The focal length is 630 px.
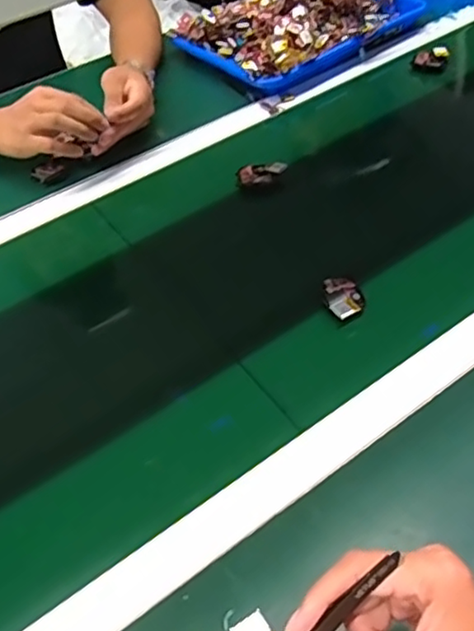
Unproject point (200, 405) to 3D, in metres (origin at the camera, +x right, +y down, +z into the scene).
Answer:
(-0.030, 0.075, 0.521)

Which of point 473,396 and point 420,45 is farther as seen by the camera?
point 420,45

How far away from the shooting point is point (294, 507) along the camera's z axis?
0.46 meters

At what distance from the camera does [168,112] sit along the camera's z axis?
0.87 metres

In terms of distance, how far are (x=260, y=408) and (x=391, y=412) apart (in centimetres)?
10.8

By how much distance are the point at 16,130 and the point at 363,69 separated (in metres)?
0.48

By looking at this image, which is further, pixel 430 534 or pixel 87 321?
pixel 87 321

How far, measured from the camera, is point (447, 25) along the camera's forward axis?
3.062ft

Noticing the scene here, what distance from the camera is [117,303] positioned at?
1.24m

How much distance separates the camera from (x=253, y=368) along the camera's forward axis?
555 mm

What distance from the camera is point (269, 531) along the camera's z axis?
452 millimetres

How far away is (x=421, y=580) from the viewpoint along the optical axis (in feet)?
1.01

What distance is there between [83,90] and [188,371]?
2.291 feet

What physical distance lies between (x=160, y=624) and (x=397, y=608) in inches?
6.57

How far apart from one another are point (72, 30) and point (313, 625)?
2021 mm

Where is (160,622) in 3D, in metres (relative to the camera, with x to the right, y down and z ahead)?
(-0.051, 0.205, 0.417)

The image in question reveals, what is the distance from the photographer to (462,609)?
306 mm

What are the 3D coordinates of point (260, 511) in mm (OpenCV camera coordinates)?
(18, 146, 464)

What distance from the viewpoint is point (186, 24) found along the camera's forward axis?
3.106 feet

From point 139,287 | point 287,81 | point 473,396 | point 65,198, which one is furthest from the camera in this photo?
point 139,287

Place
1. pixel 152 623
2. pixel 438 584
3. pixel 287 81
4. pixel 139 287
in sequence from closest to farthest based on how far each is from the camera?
1. pixel 438 584
2. pixel 152 623
3. pixel 287 81
4. pixel 139 287

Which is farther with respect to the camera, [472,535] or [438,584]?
[472,535]

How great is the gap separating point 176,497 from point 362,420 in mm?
162
